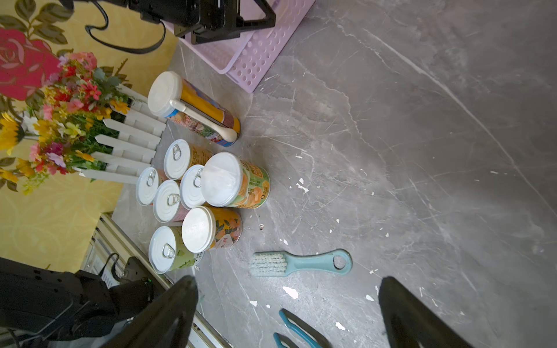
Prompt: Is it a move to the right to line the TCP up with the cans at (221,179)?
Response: No.

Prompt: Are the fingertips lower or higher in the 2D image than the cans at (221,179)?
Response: Lower.

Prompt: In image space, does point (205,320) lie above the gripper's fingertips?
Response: No.

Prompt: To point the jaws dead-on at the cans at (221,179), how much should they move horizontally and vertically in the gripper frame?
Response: 9.1 cm to the left, 4.3 cm down.

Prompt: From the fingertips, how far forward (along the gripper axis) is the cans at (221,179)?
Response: ~18.6 cm.

